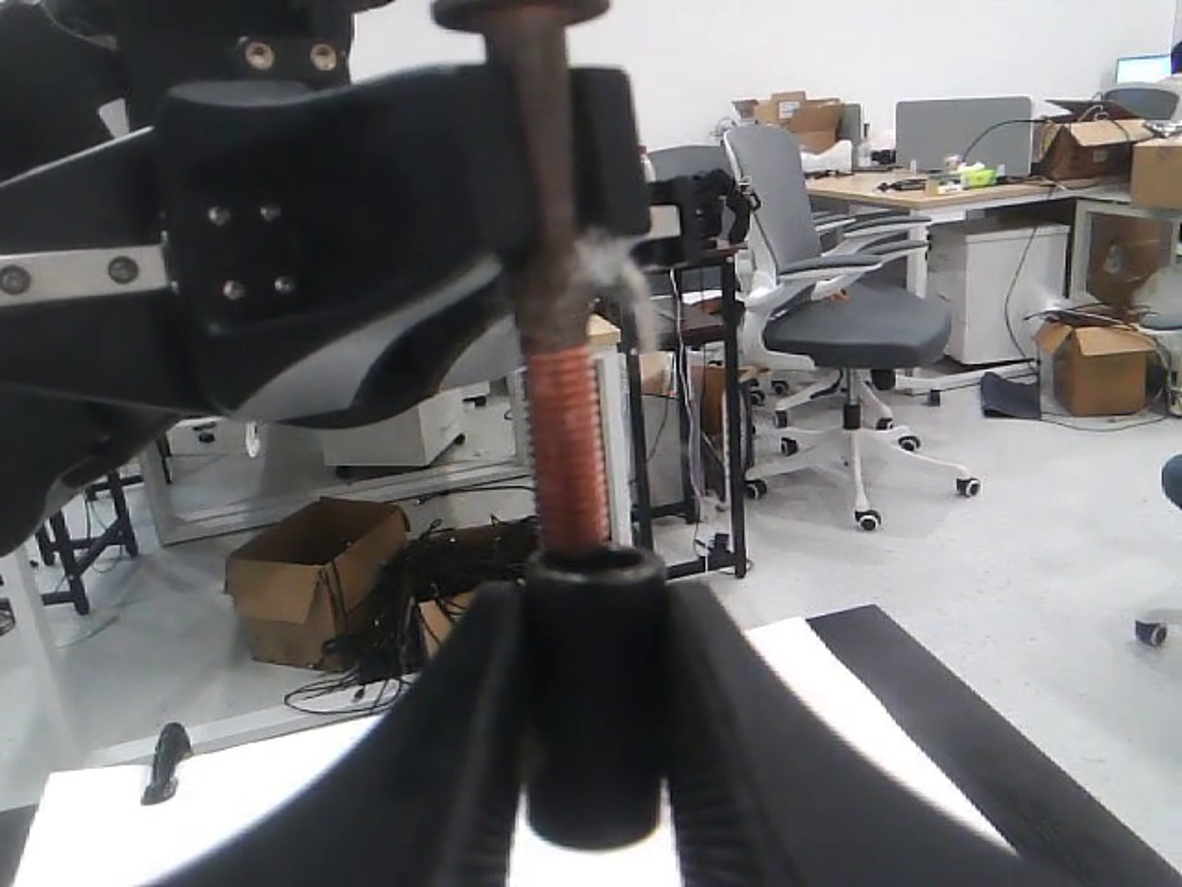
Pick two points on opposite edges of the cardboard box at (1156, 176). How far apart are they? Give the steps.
Physical size ≈ 21.9 cm
Endpoints: (1156, 139), (1156, 207)
Apparent size = 207 − 139 = 68 px
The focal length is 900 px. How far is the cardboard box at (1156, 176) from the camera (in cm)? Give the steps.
Depth = focal length × physical size / apparent size = 900 × 21.9 / 68 = 289.9 cm
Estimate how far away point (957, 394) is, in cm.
347.1
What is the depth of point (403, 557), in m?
2.15
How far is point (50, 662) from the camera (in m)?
1.77
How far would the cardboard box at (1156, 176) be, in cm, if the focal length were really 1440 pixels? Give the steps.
Depth = focal length × physical size / apparent size = 1440 × 21.9 / 68 = 463.8 cm
